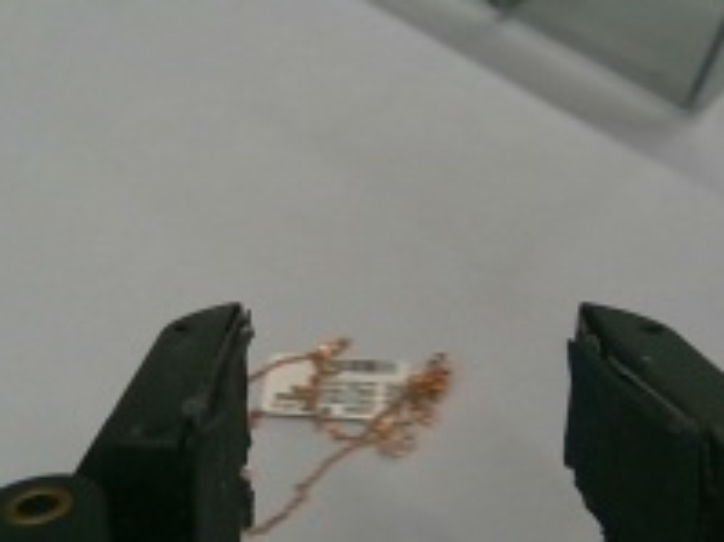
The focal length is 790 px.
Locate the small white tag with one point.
(358, 398)
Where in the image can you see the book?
Not in this picture.
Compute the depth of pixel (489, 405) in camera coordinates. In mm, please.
167
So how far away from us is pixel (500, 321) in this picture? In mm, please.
178
